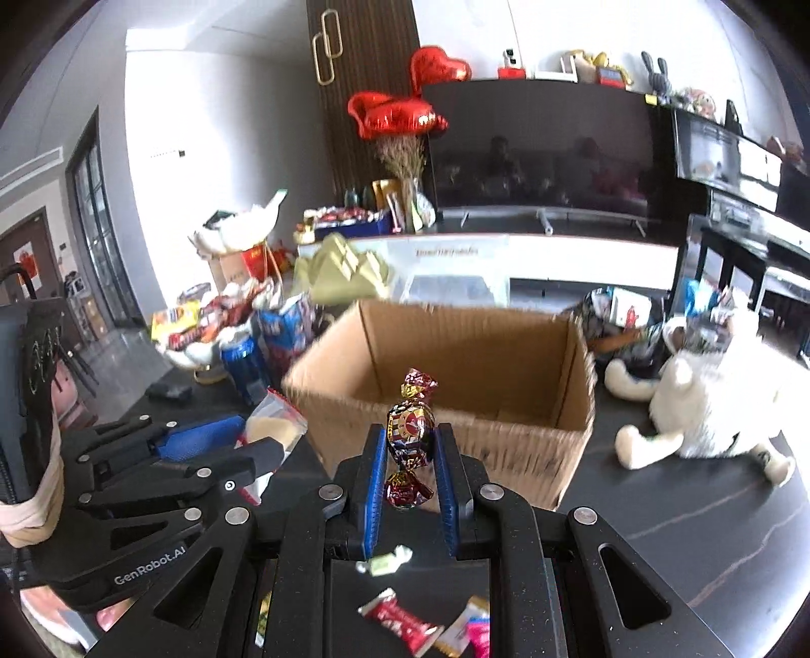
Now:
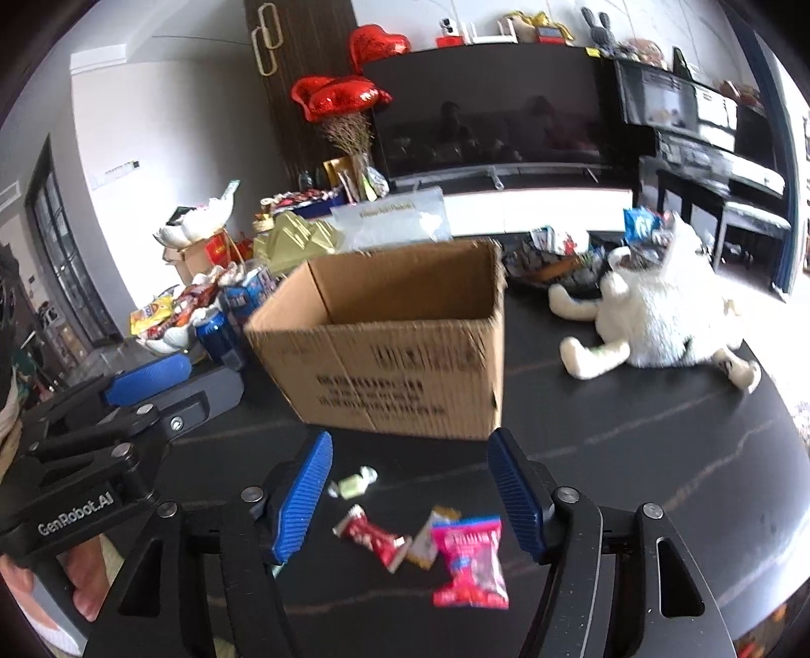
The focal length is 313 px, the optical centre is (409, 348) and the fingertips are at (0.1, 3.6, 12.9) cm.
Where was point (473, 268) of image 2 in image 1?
[547, 344]
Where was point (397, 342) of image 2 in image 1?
[474, 441]
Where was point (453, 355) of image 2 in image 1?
[534, 461]
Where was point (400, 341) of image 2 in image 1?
[478, 440]
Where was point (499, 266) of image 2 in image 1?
[587, 358]
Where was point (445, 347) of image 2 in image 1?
[527, 453]
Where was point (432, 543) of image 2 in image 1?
[464, 635]
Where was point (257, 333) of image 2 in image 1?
[298, 392]
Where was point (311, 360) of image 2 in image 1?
[360, 435]
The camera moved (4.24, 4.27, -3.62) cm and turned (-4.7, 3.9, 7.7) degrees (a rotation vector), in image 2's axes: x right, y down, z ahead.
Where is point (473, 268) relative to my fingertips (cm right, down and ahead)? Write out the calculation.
In image 1: (547, 344)
Lens distortion: too large to triangulate
Depth by eye ≈ 33.3 cm
Right of the camera ≈ 7.1 cm
Down from the camera ≈ -8.8 cm
From the fingertips = (right, down, depth) − fingertips = (7.1, -8.8, 33.3) − (0.1, 3.6, 12.9) = (7.0, -12.4, 20.4) cm
Is that point where the fingertips would close? no
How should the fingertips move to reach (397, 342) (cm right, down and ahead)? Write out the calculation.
In image 1: (474, 441)
Lens distortion: small
With the camera's turn undone = (474, 441) rotated by (4.7, -3.9, -7.7) degrees = (461, 405)
Disparity in x = 461 − 397 = 64 px
Pixels from centre = 461 − 409 = 52 px
Depth = (focal length × move right − pixels from centre × move ahead) ÷ disparity = (313 × 4.24 − 52 × (-3.62)) ÷ 64 = (1327.12 − (-188.24)) ÷ 64 = 1515.36 ÷ 64 = 23.7 cm
Right of the camera = (x − centre x) × depth ÷ focal length = (397 − 409) × 23.7 ÷ 313 = -0.9 cm
Down from the camera = (y − centre y) × depth ÷ focal length = (342 − 348) × 23.7 ÷ 313 = -0.5 cm
From the fingertips = (right, down, depth) − fingertips = (-0.9, -0.5, 23.7) − (0.1, 3.6, 12.9) = (-1.0, -4.1, 10.8) cm
Is that point where the fingertips would close? no
